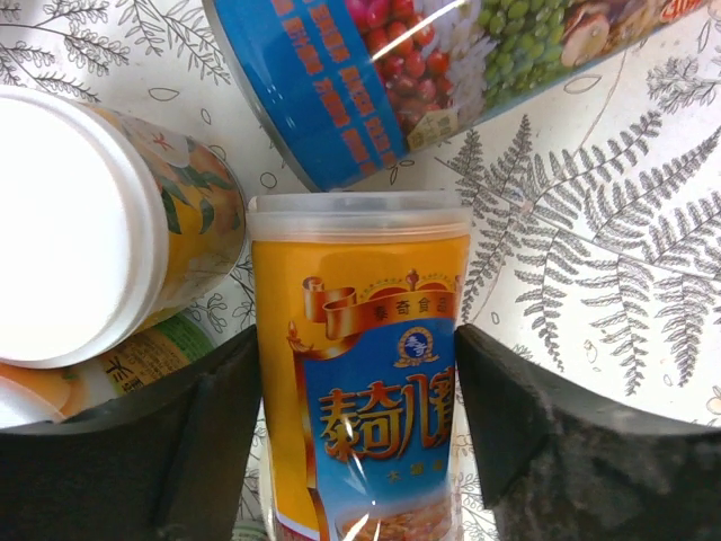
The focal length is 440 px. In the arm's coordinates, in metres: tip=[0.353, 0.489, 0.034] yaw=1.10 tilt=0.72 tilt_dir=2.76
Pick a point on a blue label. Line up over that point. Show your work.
Blue label: at (361, 372)
Going straight down, the gripper lands at: (362, 330)
Error right in the picture ≈ 0.004 m
Error up in the picture ≈ 0.002 m
Picture right, in the arm's axes = (cos(yaw), sin(yaw)) = (cos(1.10), sin(1.10)) = (0.454, 0.891)
Picture up, in the arm's axes = (-sin(yaw), cos(yaw)) = (-0.891, 0.454)
Move = error right · picture right + error up · picture up = 0.004 · (0.454, 0.891) + 0.002 · (-0.891, 0.454) = (0.000, 0.004) m
Goal = tip + move = (0.353, 0.489) + (0.000, 0.004) = (0.353, 0.493) m
Length of the move = √(0.000² + 0.004²) = 0.004 m
Lined up already (within 0.02 m)? 0.004 < 0.02, so yes
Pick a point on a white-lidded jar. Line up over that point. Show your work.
White-lidded jar: at (79, 225)
Going straight down, the gripper lands at: (362, 330)
Error right in the picture ≈ -0.058 m
Error up in the picture ≈ 0.038 m
Picture right, in the arm's axes = (cos(yaw), sin(yaw)) = (cos(1.10), sin(1.10)) = (0.454, 0.891)
Picture up, in the arm's axes = (-sin(yaw), cos(yaw)) = (-0.891, 0.454)
Move = error right · picture right + error up · picture up = -0.058 · (0.454, 0.891) + 0.038 · (-0.891, 0.454) = (-0.060, -0.034) m
Goal = tip + move = (0.353, 0.489) + (-0.060, -0.034) = (0.293, 0.455) m
Length of the move = √((-0.060)² + (-0.034)²) = 0.069 m
Lined up already (within 0.02 m)? 0.069 ≥ 0.02, so no
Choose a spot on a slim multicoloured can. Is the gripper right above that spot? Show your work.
Slim multicoloured can: at (428, 68)
Going straight down, the gripper lands at: (362, 330)
Error right in the picture ≈ 0.019 m
Error up in the picture ≈ 0.073 m
Picture right, in the arm's axes = (cos(yaw), sin(yaw)) = (cos(1.10), sin(1.10)) = (0.454, 0.891)
Picture up, in the arm's axes = (-sin(yaw), cos(yaw)) = (-0.891, 0.454)
Move = error right · picture right + error up · picture up = 0.019 · (0.454, 0.891) + 0.073 · (-0.891, 0.454) = (-0.056, 0.050) m
Goal = tip + move = (0.353, 0.489) + (-0.056, 0.050) = (0.297, 0.539) m
Length of the move = √((-0.056)² + 0.050²) = 0.075 m
Lined up (within 0.02 m)? 0.075 ≥ 0.02, so no
